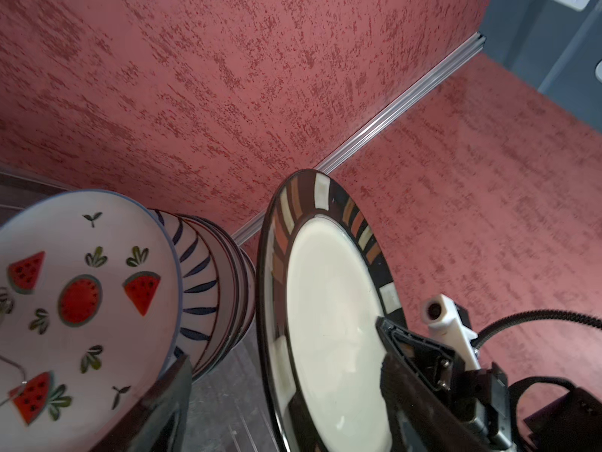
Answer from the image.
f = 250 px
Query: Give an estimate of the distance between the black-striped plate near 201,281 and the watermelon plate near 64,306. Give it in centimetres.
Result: Around 11.8 centimetres
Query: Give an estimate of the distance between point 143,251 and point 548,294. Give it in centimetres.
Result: Around 80.9 centimetres
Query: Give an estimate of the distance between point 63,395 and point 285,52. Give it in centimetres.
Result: Around 52.5 centimetres
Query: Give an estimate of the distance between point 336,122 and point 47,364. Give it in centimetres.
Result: Around 71.0 centimetres
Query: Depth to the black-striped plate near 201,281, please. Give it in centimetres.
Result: Around 27.6 centimetres
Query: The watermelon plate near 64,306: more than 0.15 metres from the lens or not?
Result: Yes
